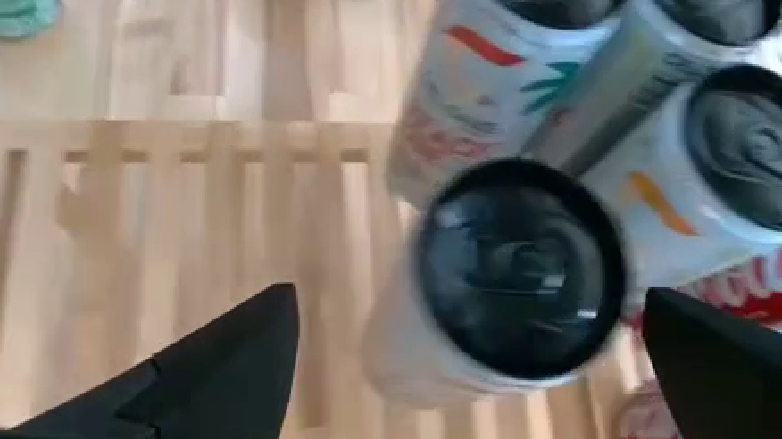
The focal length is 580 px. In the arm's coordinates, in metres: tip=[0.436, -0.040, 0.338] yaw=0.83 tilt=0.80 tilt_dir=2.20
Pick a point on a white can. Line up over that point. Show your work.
White can: pixel (518, 273)
Spot straight below the gripper: (469, 321)
Offset right in the picture ~ 0.011 m
Offset up in the picture ~ 0.010 m
Picture right, in the arm's axes = (cos(yaw), sin(yaw)) = (cos(0.83), sin(0.83)) = (0.675, 0.738)
Picture up, in the arm's axes = (-sin(yaw), cos(yaw)) = (-0.738, 0.675)
Move = offset right * picture right + offset up * picture up = 0.011 * (0.675, 0.738) + 0.010 * (-0.738, 0.675) = (0.000, 0.015) m
Target = tip + move = (0.436, -0.040) + (0.000, 0.015) = (0.436, -0.025) m
Distance to move = sqrt(0.000**2 + 0.015**2) = 0.015 m
Lined up before moving (within 0.02 m)? 0.015 < 0.02, so yes
